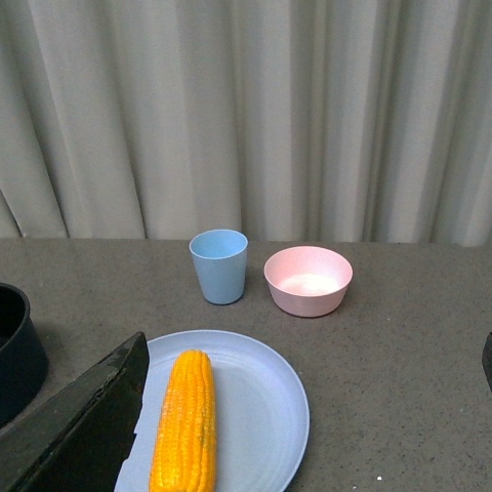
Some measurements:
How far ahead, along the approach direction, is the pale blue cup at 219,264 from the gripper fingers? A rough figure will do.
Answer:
~36cm
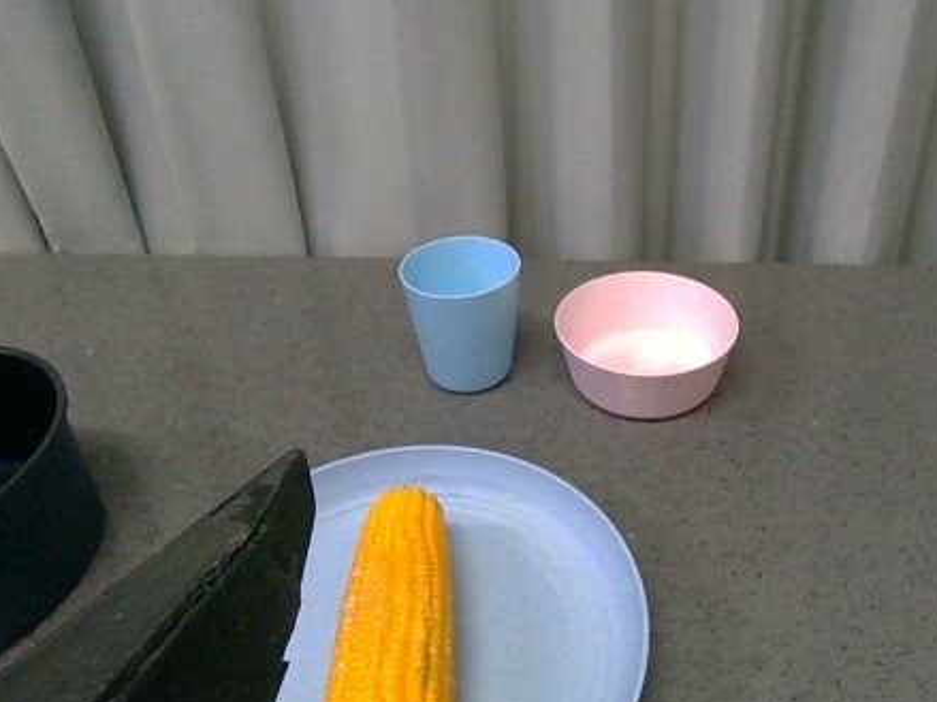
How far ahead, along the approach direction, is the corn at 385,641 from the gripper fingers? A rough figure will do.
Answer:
~15cm
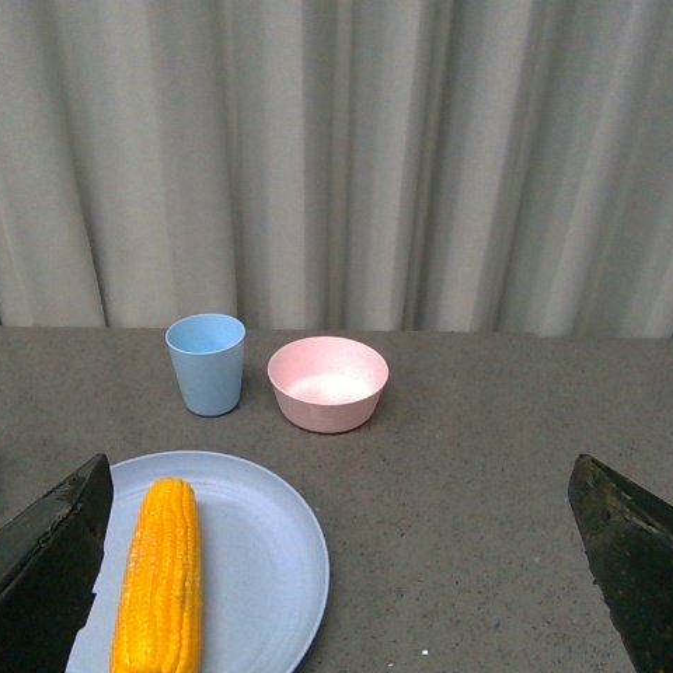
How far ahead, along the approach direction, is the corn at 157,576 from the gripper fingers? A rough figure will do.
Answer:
~15cm
